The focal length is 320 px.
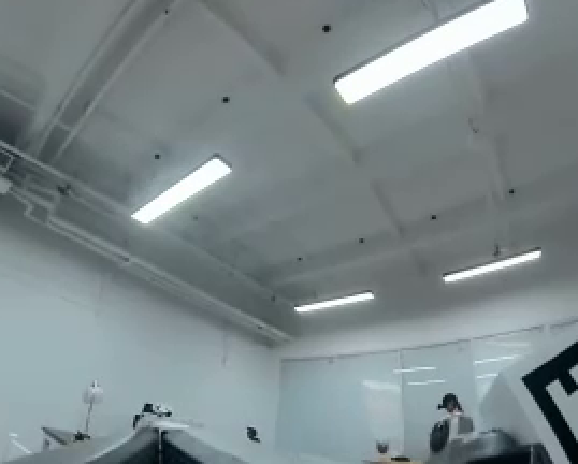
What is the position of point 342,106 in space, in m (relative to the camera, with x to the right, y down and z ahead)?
(0.554, -1.196, 3.227)

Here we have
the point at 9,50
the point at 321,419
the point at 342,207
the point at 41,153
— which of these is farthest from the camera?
the point at 321,419

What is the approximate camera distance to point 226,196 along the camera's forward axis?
13.669ft

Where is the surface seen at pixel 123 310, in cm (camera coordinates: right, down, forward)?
(-212.8, 103.6, 378.1)

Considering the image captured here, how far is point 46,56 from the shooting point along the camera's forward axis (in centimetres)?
207.4

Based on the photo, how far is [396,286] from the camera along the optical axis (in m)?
5.868

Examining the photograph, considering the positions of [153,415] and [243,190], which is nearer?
[153,415]

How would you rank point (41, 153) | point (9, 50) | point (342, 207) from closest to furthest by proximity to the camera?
point (9, 50) → point (41, 153) → point (342, 207)

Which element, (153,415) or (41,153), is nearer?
(153,415)

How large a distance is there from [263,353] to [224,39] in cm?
540.2

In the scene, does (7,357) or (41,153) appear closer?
(7,357)

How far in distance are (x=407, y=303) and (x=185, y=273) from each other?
12.119 feet

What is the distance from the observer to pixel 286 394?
5.768m

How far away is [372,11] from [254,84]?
1.148 meters

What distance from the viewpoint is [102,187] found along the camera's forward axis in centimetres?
372.0

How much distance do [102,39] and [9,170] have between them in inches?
69.92

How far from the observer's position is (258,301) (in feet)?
20.304

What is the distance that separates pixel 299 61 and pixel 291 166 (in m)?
1.294

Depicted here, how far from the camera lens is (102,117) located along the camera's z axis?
284.6cm

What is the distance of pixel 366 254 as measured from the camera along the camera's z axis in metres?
5.325

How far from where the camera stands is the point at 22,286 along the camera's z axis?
268.3 centimetres

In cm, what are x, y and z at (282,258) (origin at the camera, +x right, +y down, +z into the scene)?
(-9.8, 45.1, 565.9)

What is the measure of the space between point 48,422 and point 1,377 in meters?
0.754
